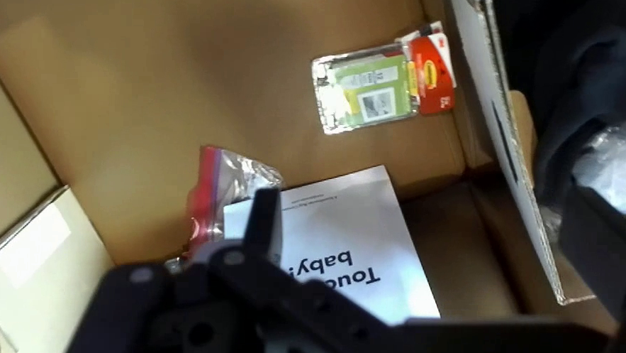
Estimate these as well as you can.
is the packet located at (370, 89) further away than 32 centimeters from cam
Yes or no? Yes.
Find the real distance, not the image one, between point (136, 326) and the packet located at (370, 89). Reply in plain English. roughly 57.9 centimeters
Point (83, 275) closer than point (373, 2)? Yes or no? No.
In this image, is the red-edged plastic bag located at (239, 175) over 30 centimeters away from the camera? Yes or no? Yes.
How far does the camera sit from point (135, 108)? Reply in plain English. Roughly 70.6 centimeters.
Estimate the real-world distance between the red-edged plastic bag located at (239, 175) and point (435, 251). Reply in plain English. 27.8 centimeters or so.
